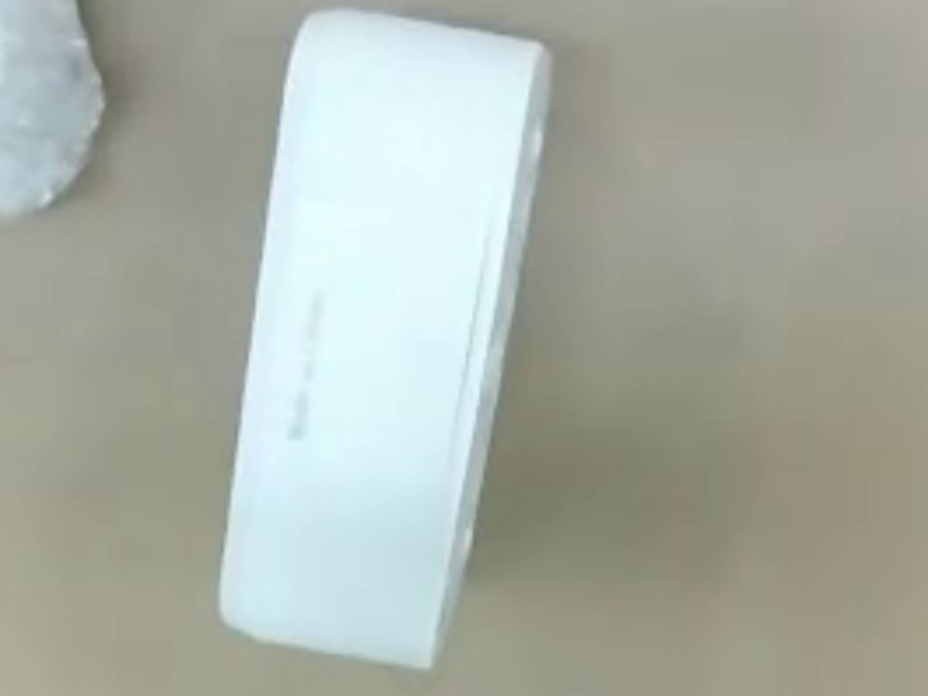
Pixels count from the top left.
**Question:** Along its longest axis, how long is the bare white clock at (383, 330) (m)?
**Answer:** approx. 0.129 m

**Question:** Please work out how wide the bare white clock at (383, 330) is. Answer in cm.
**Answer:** approx. 4.9 cm

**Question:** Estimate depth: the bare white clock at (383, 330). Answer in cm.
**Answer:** approx. 24.3 cm

